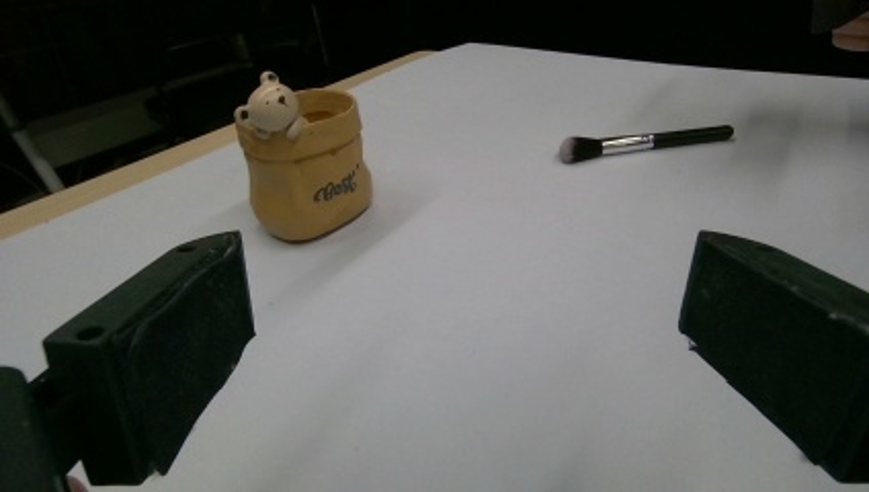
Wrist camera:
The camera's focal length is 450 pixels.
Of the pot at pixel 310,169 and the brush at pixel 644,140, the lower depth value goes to the pot.
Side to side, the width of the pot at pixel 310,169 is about 7 cm.
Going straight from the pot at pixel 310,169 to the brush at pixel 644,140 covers 27 cm.
